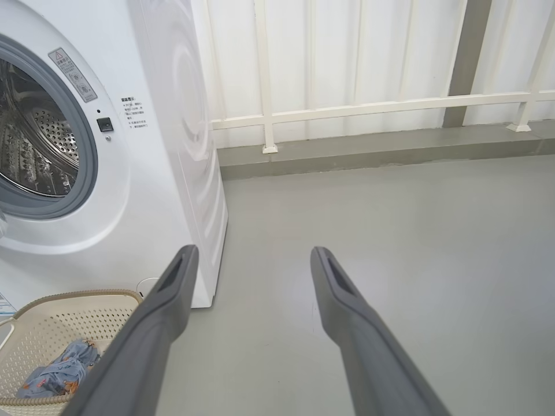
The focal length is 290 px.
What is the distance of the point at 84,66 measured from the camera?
37.5cm

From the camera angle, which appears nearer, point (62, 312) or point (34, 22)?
point (34, 22)

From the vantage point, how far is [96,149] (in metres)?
0.447

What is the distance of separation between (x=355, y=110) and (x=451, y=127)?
1.616 feet

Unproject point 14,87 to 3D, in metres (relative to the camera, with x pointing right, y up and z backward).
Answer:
(-0.611, 0.282, -0.583)

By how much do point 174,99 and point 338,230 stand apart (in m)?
0.605

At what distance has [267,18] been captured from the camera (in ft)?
3.484

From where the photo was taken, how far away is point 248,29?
1064 mm

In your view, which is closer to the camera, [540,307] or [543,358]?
[543,358]

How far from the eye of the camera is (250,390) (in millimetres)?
503

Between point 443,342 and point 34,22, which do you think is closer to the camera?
point 34,22

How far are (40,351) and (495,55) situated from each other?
1.684 m

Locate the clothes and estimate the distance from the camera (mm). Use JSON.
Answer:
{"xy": [55, 375], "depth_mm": 445}

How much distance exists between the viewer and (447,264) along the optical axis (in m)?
0.743

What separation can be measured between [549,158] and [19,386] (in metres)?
1.785

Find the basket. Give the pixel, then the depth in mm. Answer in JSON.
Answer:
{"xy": [50, 329], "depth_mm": 548}

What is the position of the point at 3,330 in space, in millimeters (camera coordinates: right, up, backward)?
(-514, -232, -469)

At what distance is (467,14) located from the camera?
1.070 m

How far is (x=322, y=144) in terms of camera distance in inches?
53.18
